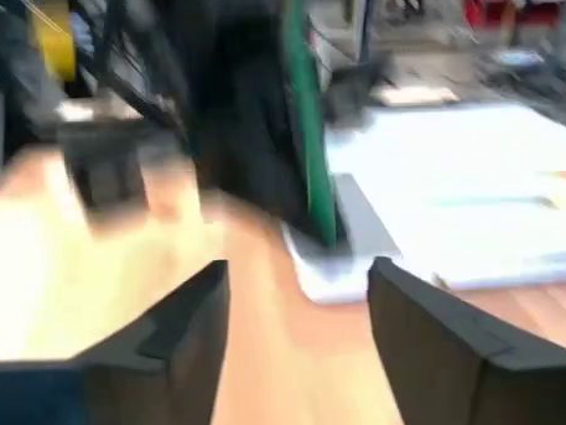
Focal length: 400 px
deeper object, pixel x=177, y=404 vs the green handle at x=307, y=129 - The green handle at x=307, y=129
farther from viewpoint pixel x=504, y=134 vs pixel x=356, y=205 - Pixel x=504, y=134
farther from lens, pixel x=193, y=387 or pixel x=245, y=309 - Pixel x=245, y=309
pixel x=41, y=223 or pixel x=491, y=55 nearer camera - Pixel x=41, y=223
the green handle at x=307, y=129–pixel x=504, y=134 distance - 48.3 centimeters
